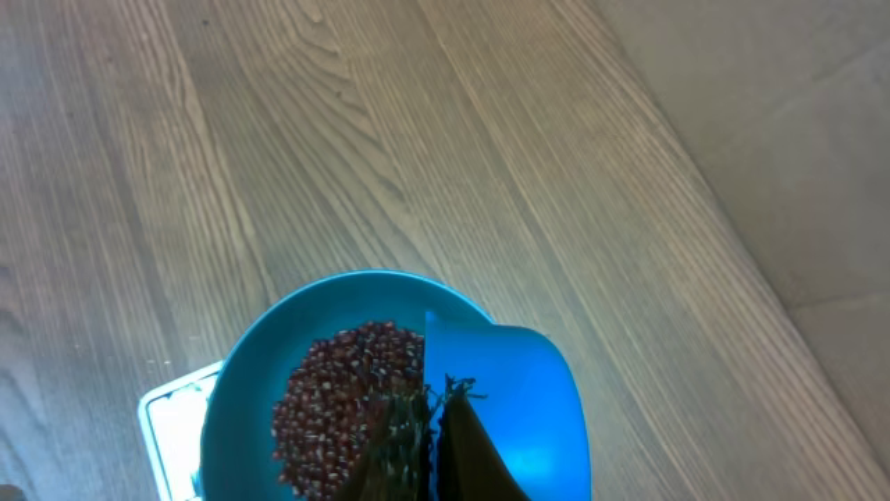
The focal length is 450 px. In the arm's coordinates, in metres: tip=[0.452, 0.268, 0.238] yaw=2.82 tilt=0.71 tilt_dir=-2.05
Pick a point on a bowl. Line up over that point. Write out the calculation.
Bowl: at (353, 298)
Spot straight below the gripper: (399, 386)
Error right in the picture ≈ -0.029 m
Error up in the picture ≈ 0.050 m
Picture right, in the arm's axes = (cos(yaw), sin(yaw)) = (cos(2.82), sin(2.82)) = (-0.949, 0.316)
Picture up, in the arm's axes = (-sin(yaw), cos(yaw)) = (-0.316, -0.949)
Move = error right * picture right + error up * picture up = -0.029 * (-0.949, 0.316) + 0.050 * (-0.316, -0.949) = (0.012, -0.057) m
New position = tip + move = (0.452, 0.268) + (0.012, -0.057) = (0.464, 0.211) m
Length of the move = sqrt(0.012^2 + (-0.057)^2) = 0.058 m
Already lined up (within 0.02 m)? 0.058 >= 0.02, so no
